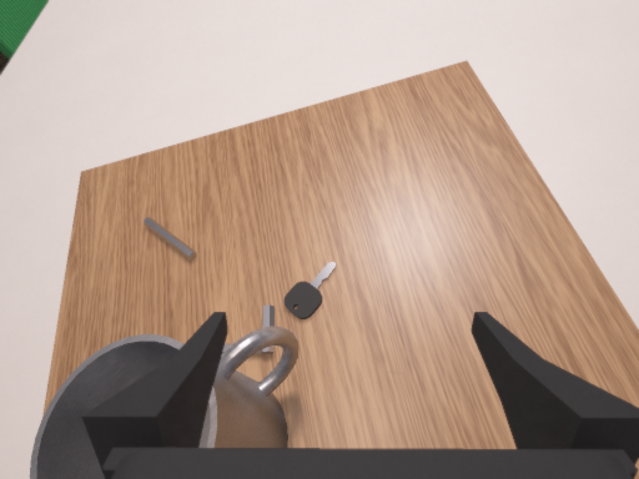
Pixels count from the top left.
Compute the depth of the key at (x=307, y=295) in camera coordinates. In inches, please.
11.5

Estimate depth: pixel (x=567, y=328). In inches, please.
9.9

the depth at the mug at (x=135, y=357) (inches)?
7.6

